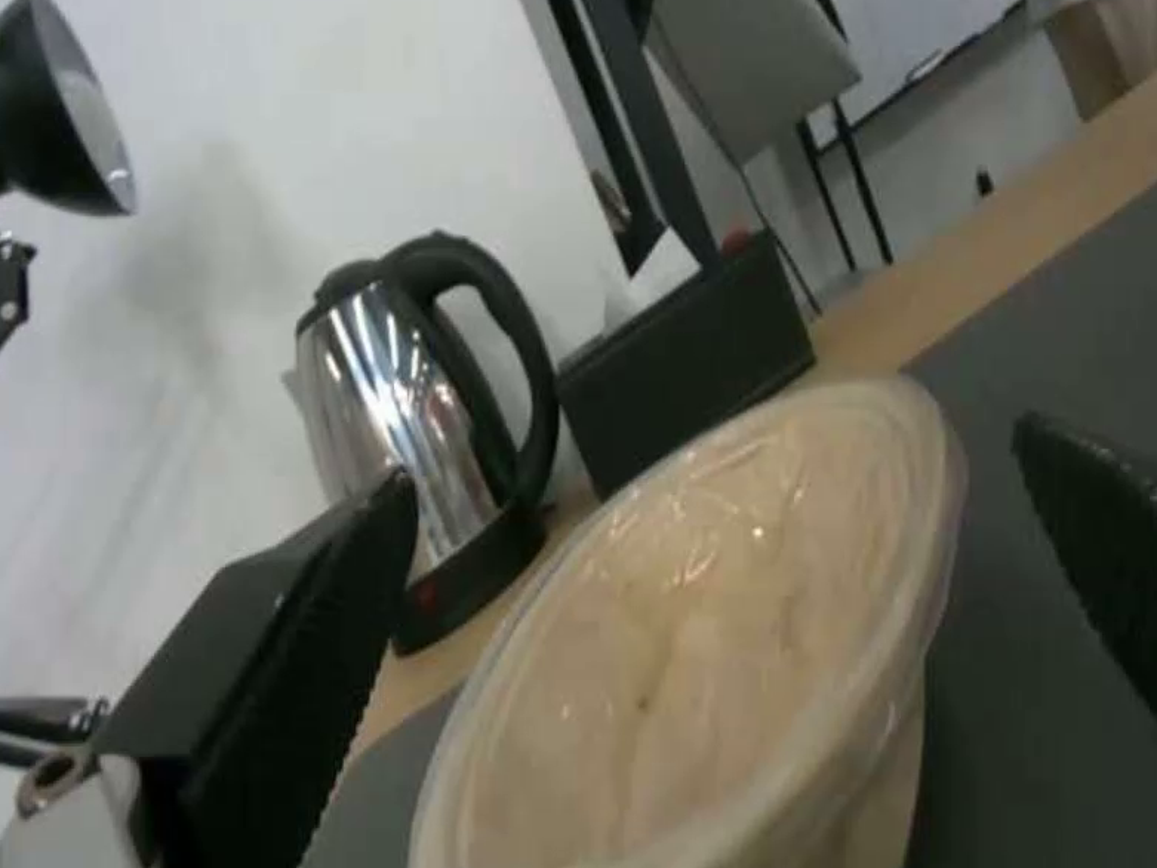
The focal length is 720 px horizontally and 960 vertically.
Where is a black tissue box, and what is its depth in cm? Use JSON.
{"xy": [698, 357], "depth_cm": 62.3}
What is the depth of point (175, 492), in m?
0.70
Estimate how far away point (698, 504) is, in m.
0.29
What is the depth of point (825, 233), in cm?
262.8
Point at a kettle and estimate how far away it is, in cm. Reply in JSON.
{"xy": [393, 387], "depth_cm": 59.0}
